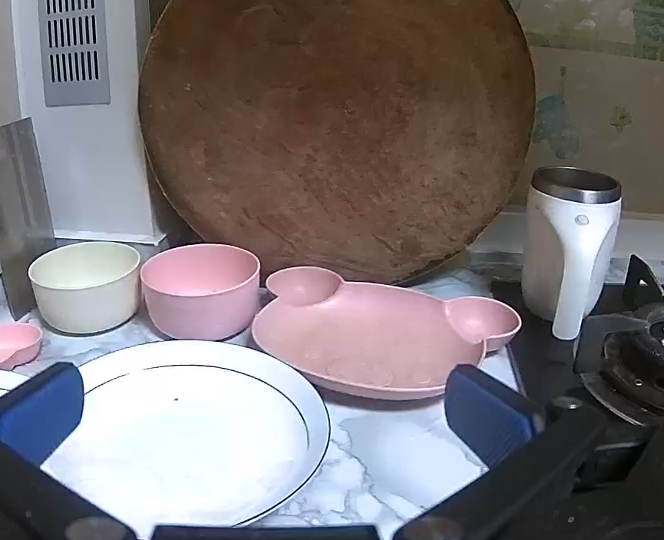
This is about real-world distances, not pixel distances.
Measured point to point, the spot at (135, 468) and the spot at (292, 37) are 38 cm apart.
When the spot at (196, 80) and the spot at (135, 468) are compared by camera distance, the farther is the spot at (196, 80).
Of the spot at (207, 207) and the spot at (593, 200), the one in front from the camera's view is the spot at (593, 200).
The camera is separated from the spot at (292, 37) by 49 cm.
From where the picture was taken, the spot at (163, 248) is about 61 cm away.
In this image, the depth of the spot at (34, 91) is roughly 53 cm.
